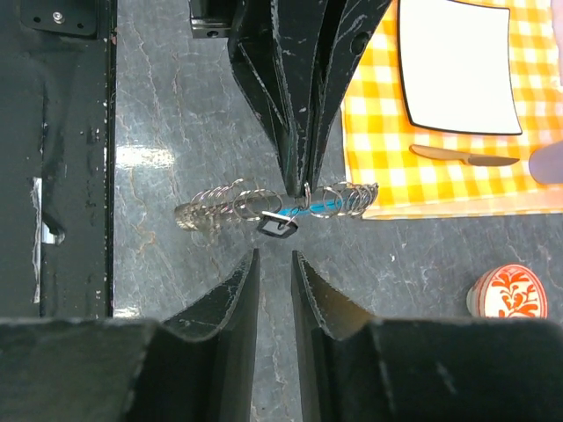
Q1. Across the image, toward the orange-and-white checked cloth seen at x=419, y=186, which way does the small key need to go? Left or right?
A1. right

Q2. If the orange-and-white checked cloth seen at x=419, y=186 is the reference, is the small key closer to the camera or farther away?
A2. closer

